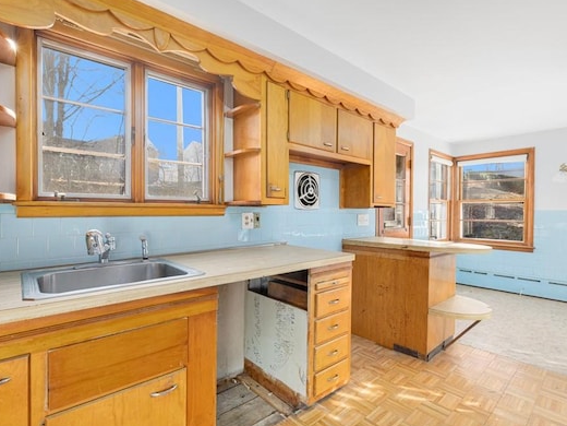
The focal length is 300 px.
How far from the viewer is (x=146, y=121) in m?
1.84

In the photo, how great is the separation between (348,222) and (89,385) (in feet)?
8.50

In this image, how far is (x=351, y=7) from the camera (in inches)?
73.6

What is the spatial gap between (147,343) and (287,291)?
104 cm

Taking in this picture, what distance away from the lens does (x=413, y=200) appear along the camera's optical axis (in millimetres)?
4286

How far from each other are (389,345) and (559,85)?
2972 millimetres

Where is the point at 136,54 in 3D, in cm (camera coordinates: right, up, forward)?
(-88, 94, 176)

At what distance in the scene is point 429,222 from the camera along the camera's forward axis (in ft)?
15.3

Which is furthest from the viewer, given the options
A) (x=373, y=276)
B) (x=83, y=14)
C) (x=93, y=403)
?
(x=373, y=276)

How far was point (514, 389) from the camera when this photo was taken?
213 cm

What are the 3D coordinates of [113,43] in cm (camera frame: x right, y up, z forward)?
(-96, 96, 167)

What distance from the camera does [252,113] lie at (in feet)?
6.78

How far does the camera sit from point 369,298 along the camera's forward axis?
288 centimetres

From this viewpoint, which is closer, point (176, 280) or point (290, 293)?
point (176, 280)

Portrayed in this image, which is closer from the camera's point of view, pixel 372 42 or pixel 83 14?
pixel 83 14

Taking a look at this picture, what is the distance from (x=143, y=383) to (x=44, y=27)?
153 centimetres

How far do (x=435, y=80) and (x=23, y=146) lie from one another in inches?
126

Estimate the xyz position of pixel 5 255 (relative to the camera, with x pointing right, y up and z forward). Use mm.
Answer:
(-1292, -196, 1329)

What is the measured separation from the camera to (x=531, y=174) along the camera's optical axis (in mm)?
4621

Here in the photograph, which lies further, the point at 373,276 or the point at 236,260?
the point at 373,276

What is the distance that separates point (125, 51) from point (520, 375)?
3.53 m

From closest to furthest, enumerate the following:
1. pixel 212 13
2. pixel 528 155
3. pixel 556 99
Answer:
1. pixel 212 13
2. pixel 556 99
3. pixel 528 155

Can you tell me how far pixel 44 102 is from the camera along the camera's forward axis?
1.50 metres
